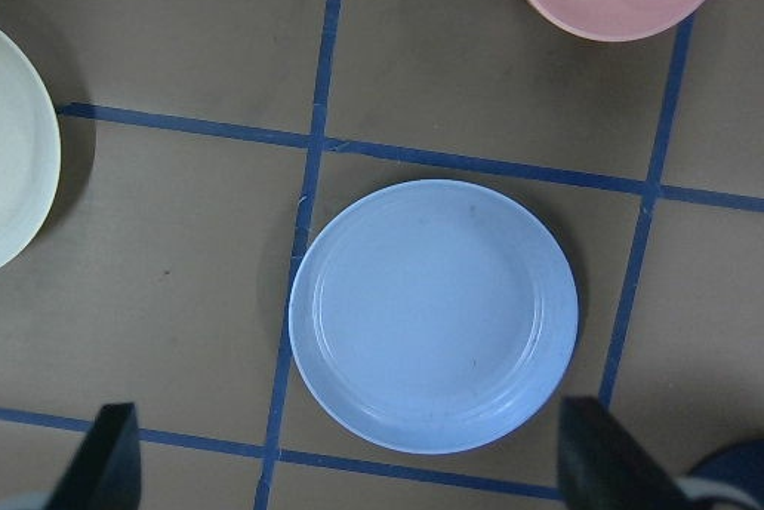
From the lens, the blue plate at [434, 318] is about 19.8 in away.
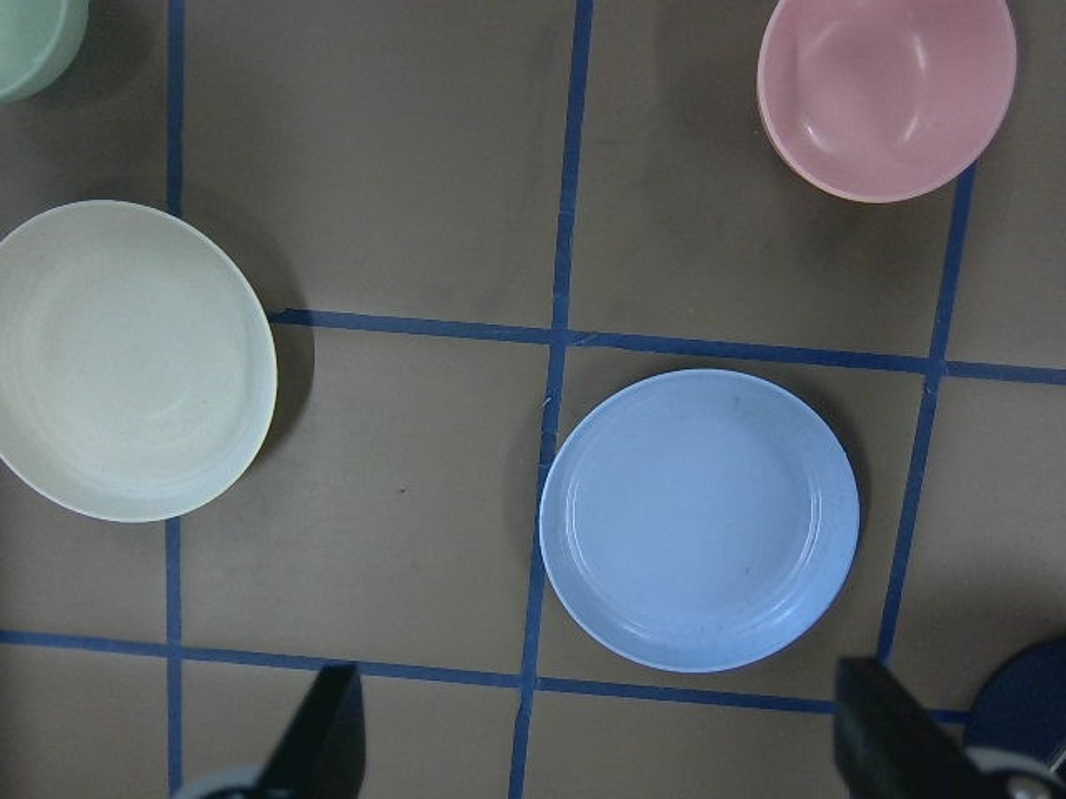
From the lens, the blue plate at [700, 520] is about 20.1 in away.
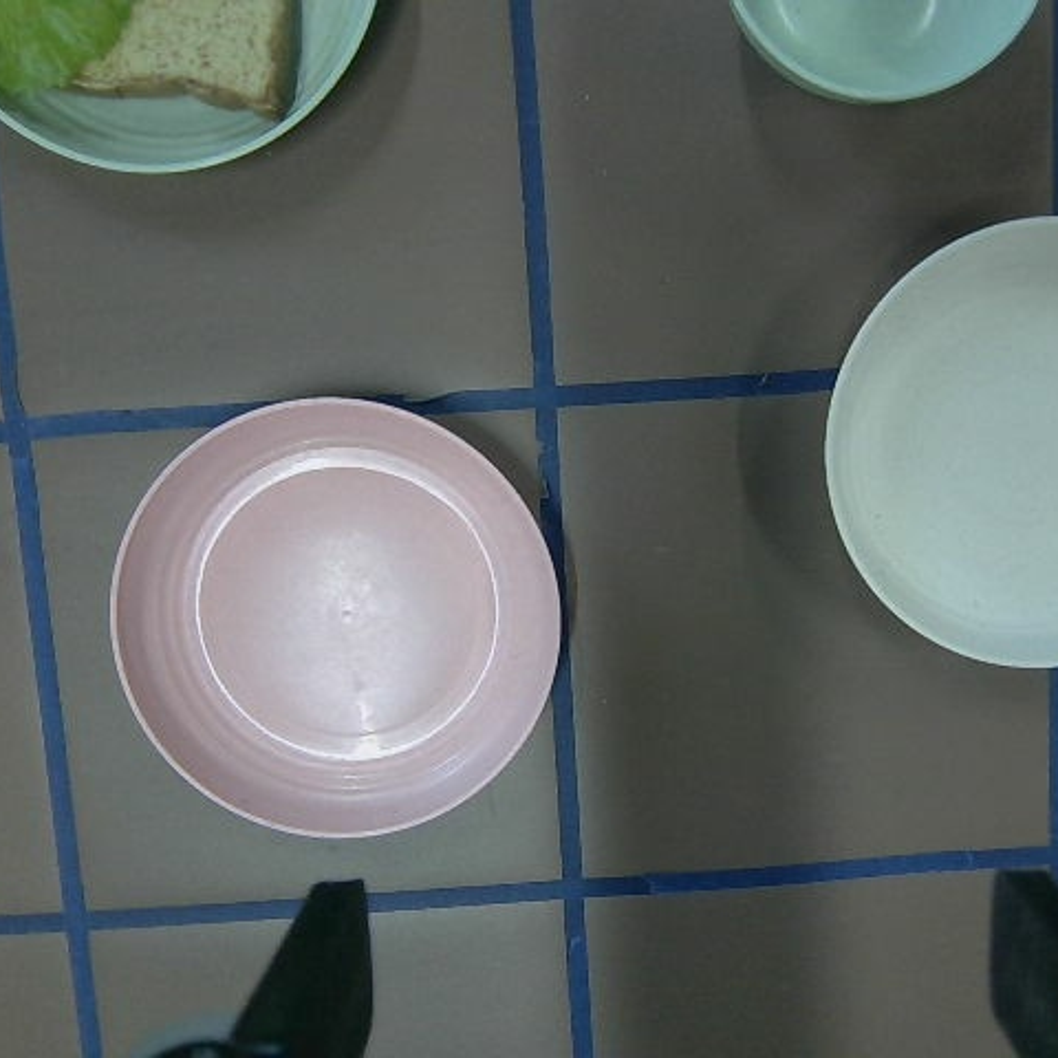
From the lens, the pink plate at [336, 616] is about 19.2 in away.
